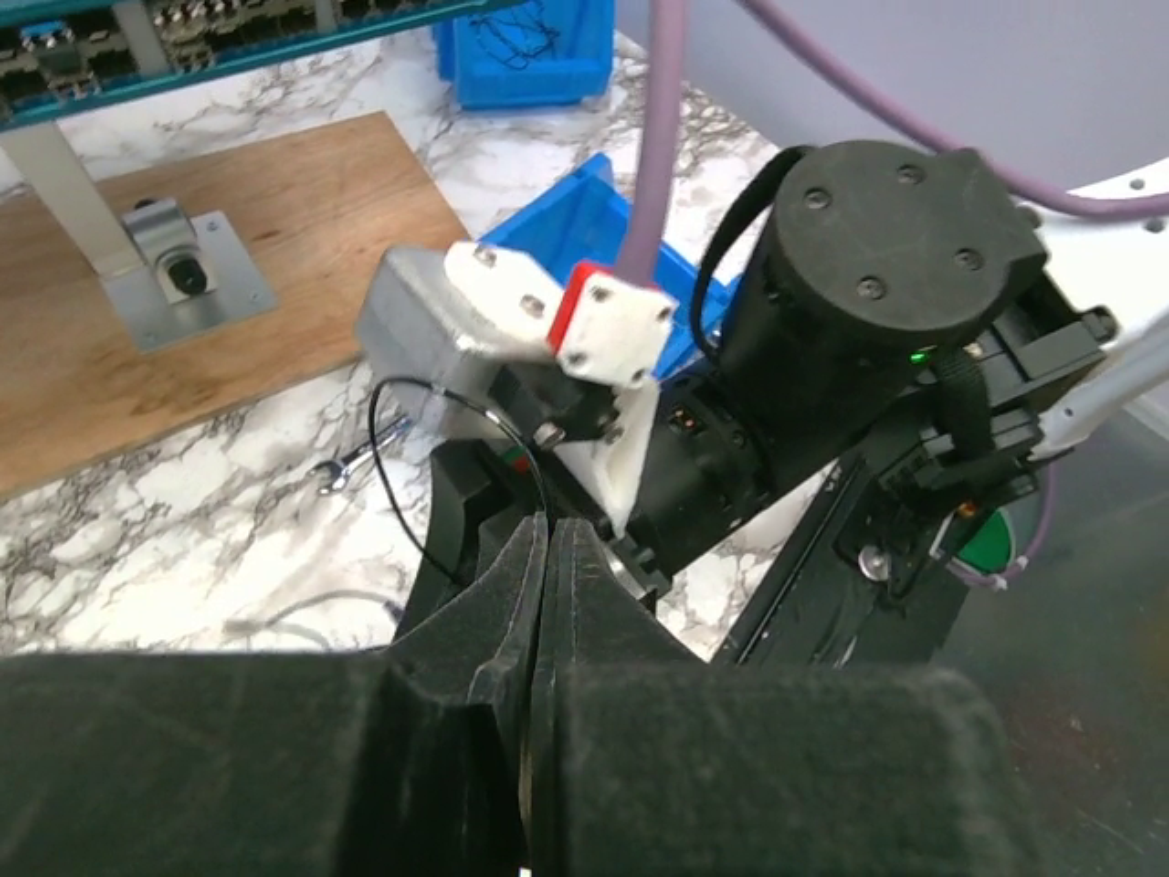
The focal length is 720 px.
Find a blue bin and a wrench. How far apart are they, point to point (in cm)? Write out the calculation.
Blue bin: pixel (554, 31), depth ≈ 75.2 cm
Wrench: pixel (335, 474), depth ≈ 50.2 cm
Difference across the image ≈ 48.0 cm
Depth difference = 75.2 - 50.2 = 25.0 cm
Distance = √(difference across the image² + depth difference²) = √(48.0² + 25.0²) = 54.1 cm
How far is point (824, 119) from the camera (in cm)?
75.3
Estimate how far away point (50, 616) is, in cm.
42.5
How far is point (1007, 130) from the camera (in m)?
0.66
